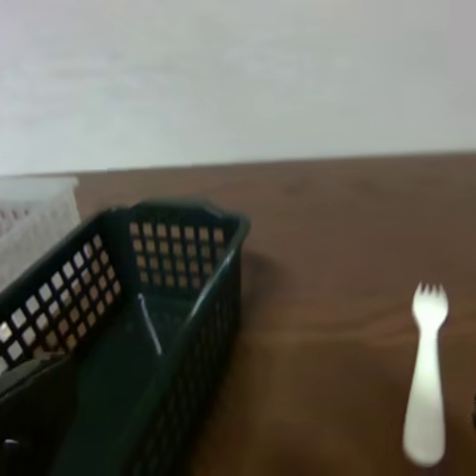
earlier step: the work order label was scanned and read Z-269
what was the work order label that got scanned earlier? Z-269
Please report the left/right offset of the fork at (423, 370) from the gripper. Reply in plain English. Should be 10.1cm to the right.
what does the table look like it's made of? it looks like it's made of brown wood.
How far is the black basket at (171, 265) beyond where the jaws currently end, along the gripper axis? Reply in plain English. Around 24.0cm to go.
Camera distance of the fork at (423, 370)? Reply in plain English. Around 28.8cm.
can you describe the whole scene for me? a dark basket sits on the left of a brown surface, with part of a white basket behind it at the left edge. a small pale fork lies on the right with its tines pointing away from the camera, and there's a plain light wall in the background.
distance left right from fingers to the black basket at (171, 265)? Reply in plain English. Probably 8.5cm to the left.
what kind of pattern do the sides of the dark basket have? a grid of small square holes
